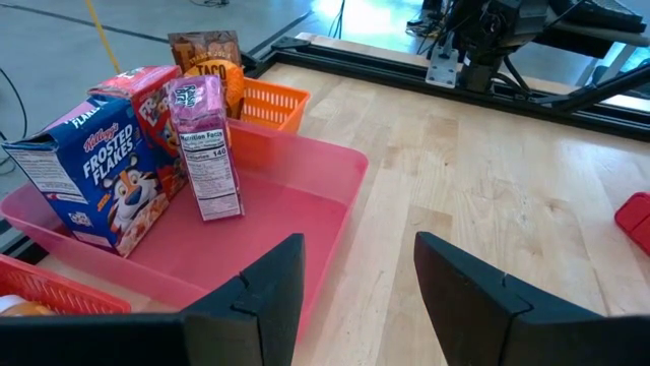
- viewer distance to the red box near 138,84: 0.276 metres
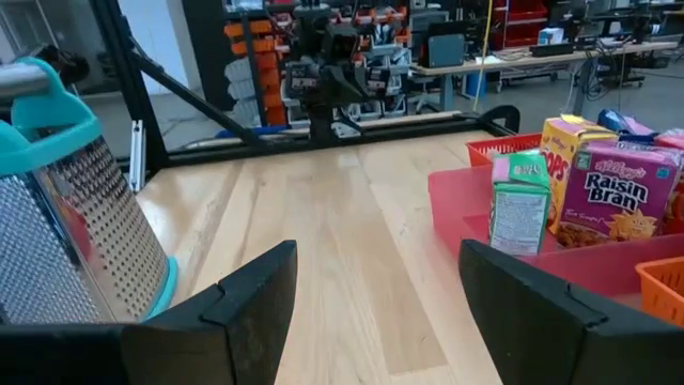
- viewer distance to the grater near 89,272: 0.280 metres
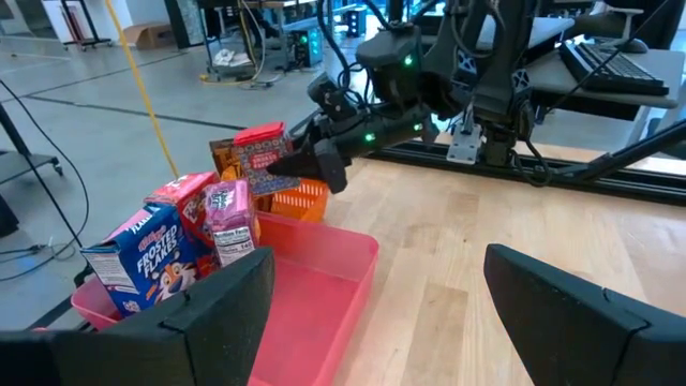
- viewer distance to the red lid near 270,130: 0.425 metres
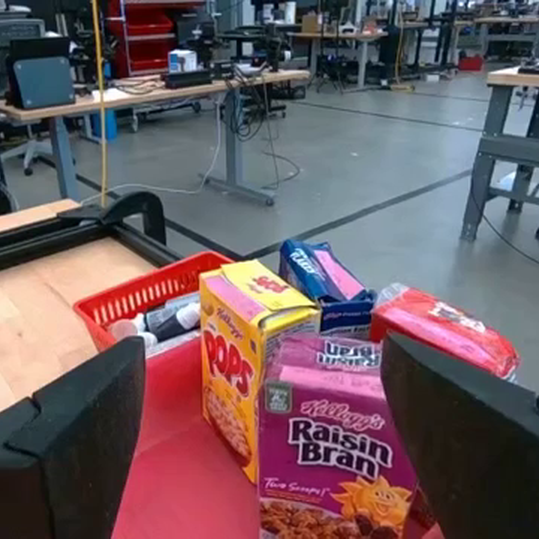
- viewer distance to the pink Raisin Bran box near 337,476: 0.231 metres
